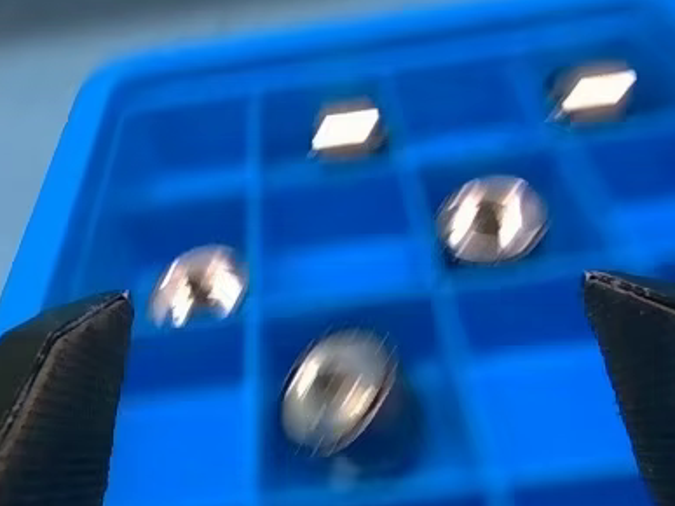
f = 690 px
Please work out how wide the roller is. 38 millimeters.
